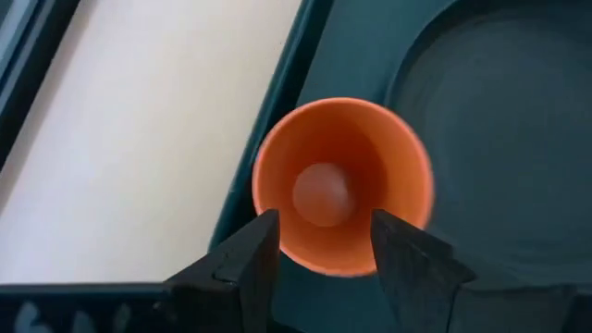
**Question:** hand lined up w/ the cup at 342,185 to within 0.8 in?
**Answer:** No.

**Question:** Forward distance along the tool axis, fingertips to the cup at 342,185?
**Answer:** 95 mm.

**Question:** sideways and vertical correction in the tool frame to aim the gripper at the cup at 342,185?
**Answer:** Right: 20 mm, down: 26 mm.

